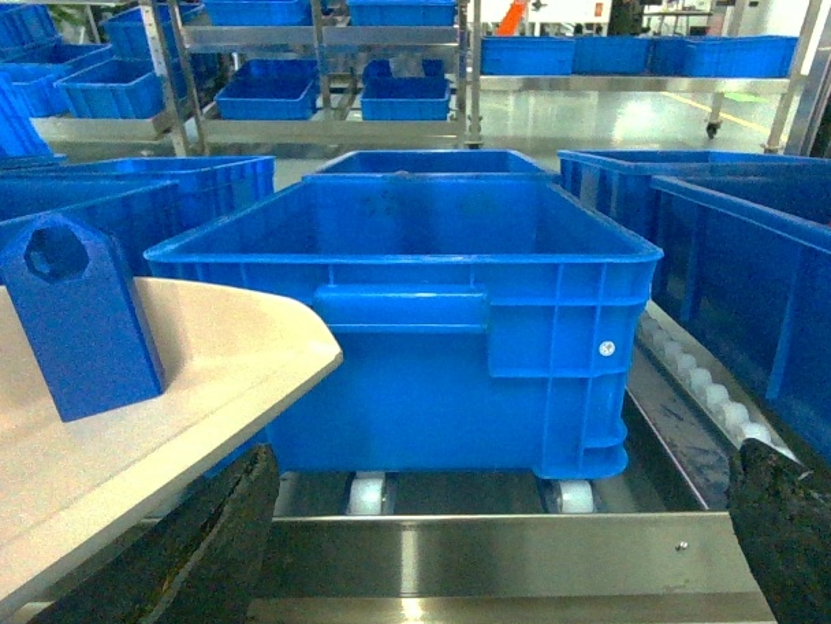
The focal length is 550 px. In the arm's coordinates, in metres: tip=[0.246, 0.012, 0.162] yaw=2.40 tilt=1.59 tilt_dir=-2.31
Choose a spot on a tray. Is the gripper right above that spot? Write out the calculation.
Tray: at (207, 371)
Where the gripper would land: below the image
Error right in the image: about -0.145 m
Error up in the image: about 0.180 m
Image right, in the arm's axes = (cos(yaw), sin(yaw)) = (cos(2.40), sin(2.40)) = (-0.737, 0.675)
Image up, in the arm's axes = (-sin(yaw), cos(yaw)) = (-0.675, -0.737)
Move = error right * image right + error up * image up = -0.145 * (-0.737, 0.675) + 0.180 * (-0.675, -0.737) = (-0.015, -0.231) m
New position = tip + move = (0.246, 0.012) + (-0.015, -0.231) = (0.231, -0.219) m
Distance to move = sqrt((-0.015)^2 + (-0.231)^2) = 0.231 m
Lined up (within 0.02 m)? 0.231 >= 0.02, so no
